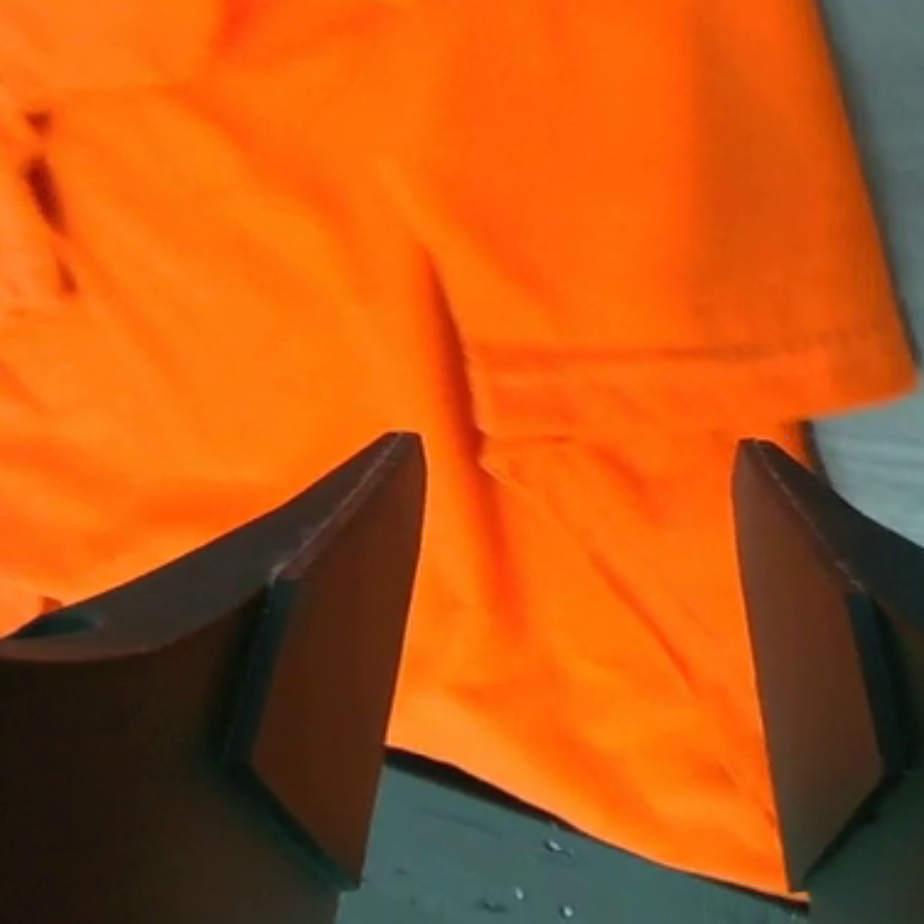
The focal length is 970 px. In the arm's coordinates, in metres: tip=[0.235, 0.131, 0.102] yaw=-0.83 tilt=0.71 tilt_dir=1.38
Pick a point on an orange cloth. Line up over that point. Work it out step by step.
Orange cloth: at (278, 106)
Where the gripper would land: (729, 332)
Offset right in the picture ~ -0.126 m
Offset up in the picture ~ 0.042 m
Picture right, in the arm's axes = (cos(yaw), sin(yaw)) = (cos(-0.83), sin(-0.83)) = (0.675, -0.738)
Picture up, in the arm's axes = (-sin(yaw), cos(yaw)) = (0.738, 0.675)
Move = offset right * picture right + offset up * picture up = -0.126 * (0.675, -0.738) + 0.042 * (0.738, 0.675) = (-0.054, 0.121) m
Goal = tip + move = (0.235, 0.131) + (-0.054, 0.121) = (0.181, 0.252) m
Distance to move = sqrt((-0.054)**2 + 0.121**2) = 0.133 m
Already lined up (within 0.02 m)? 0.133 >= 0.02, so no
